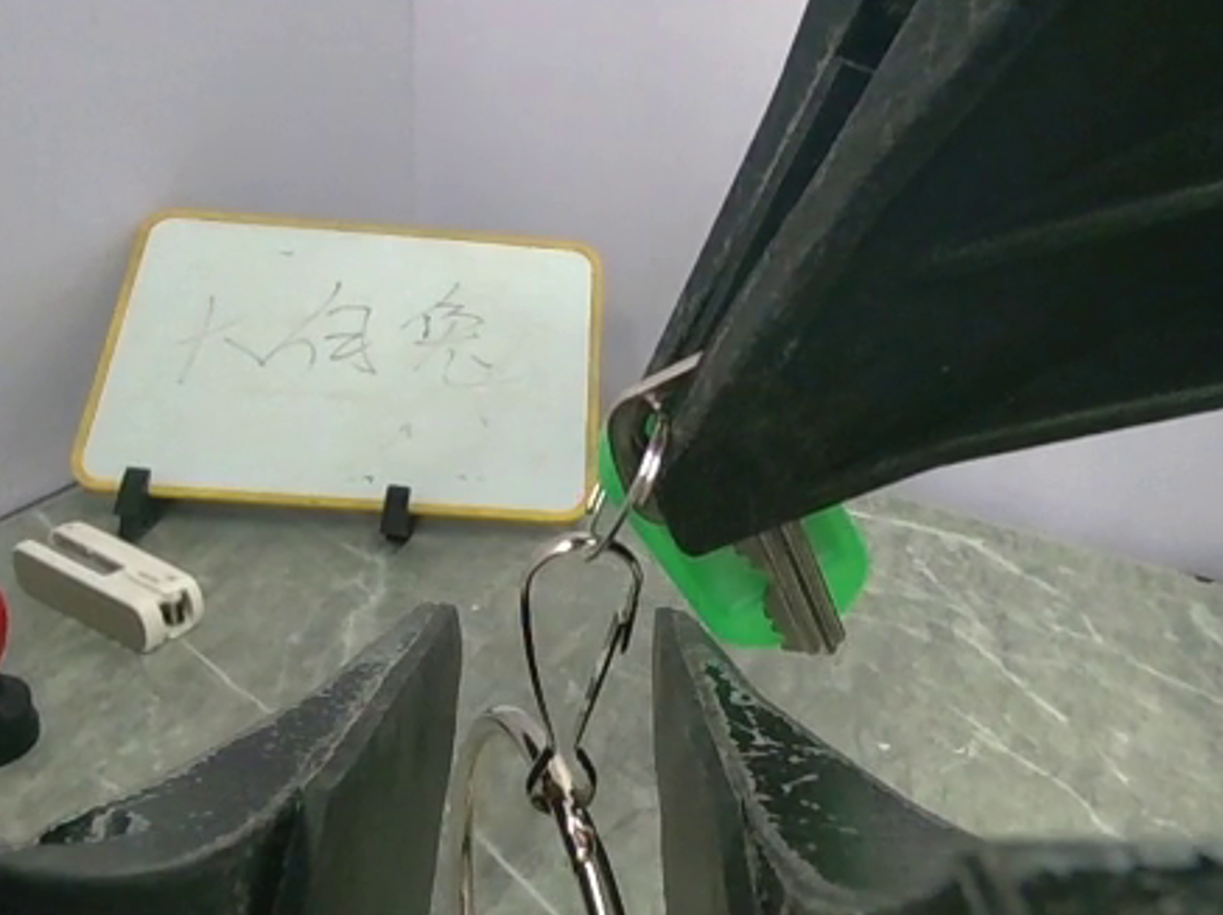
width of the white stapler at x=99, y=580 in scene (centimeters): 4.5
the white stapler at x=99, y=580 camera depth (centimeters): 53.4
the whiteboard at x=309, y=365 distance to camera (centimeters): 66.6
